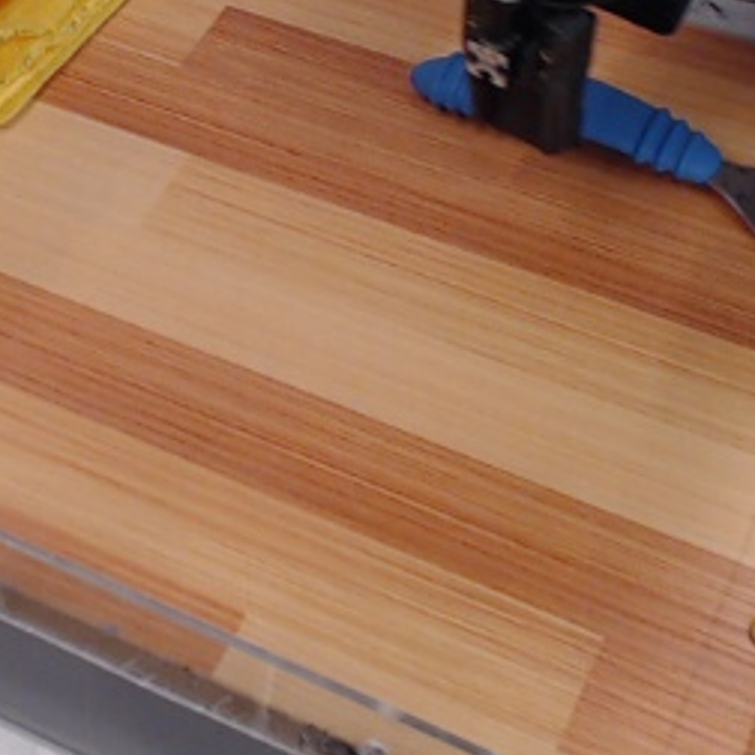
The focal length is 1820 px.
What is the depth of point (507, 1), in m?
0.405
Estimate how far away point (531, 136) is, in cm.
45.8
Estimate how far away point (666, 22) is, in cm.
48.5
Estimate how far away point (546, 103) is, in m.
0.434
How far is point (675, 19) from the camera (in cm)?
48.3
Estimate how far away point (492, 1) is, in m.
0.423
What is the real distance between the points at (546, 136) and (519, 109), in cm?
1.2
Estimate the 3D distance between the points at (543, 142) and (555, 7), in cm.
4.2
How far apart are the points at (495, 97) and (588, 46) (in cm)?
3.5
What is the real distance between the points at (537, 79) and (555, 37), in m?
0.015
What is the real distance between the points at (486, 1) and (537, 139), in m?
0.049
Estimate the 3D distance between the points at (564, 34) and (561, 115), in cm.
2.9
